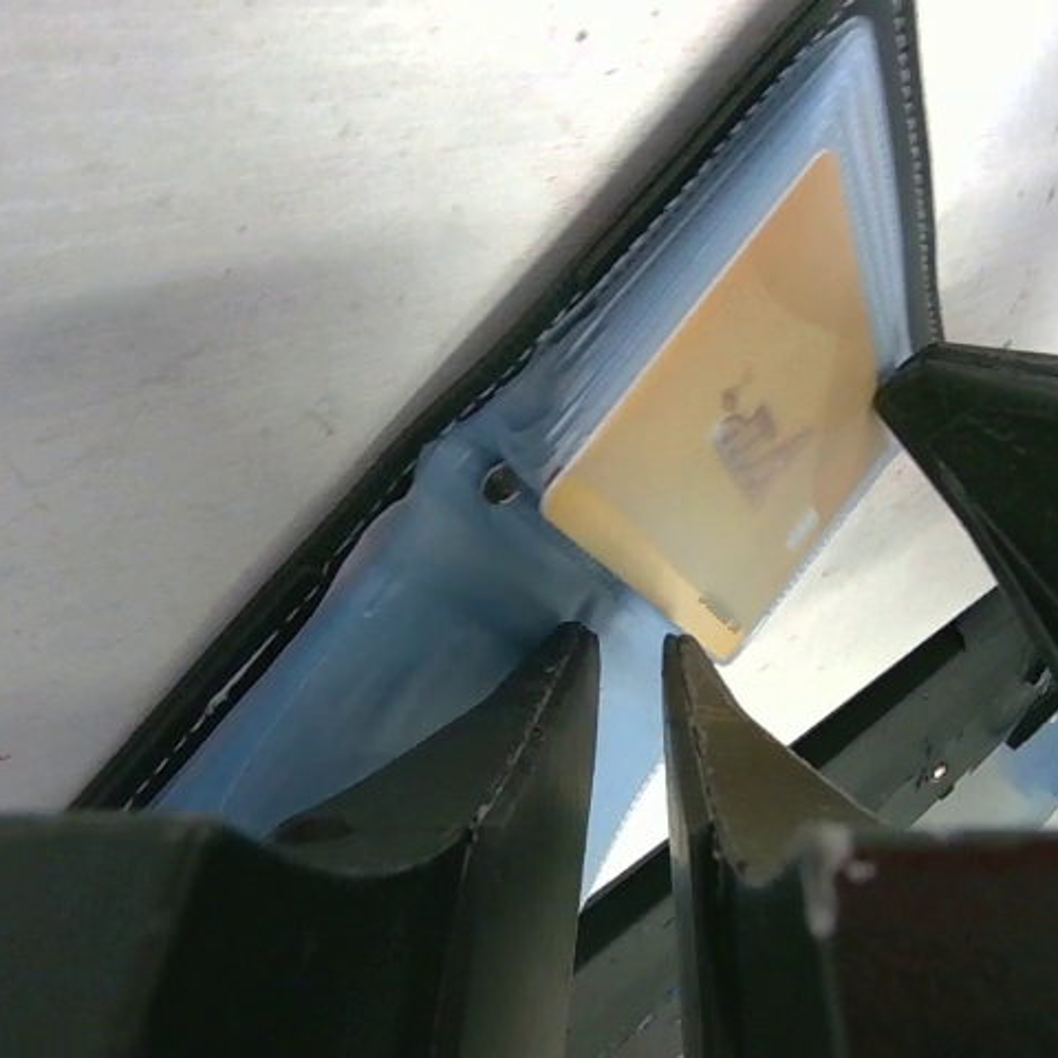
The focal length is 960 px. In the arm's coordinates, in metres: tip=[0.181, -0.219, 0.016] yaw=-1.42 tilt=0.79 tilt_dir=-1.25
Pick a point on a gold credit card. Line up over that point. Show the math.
Gold credit card: pixel (706, 486)
Spot straight below the gripper: (611, 637)
Offset right in the picture ≈ 0.017 m
Offset up in the picture ≈ 0.023 m
Picture right, in the arm's axes = (cos(yaw), sin(yaw)) = (cos(-1.42), sin(-1.42)) = (0.150, -0.989)
Picture up, in the arm's axes = (-sin(yaw), cos(yaw)) = (0.989, 0.150)
Move = offset right * picture right + offset up * picture up = 0.017 * (0.150, -0.989) + 0.023 * (0.989, 0.150) = (0.025, -0.013) m
New position = tip + move = (0.181, -0.219) + (0.025, -0.013) = (0.206, -0.232) m
Length of the move = sqrt(0.025^2 + (-0.013)^2) = 0.028 m
Lined up already (within 0.02 m)? 0.028 >= 0.02, so no
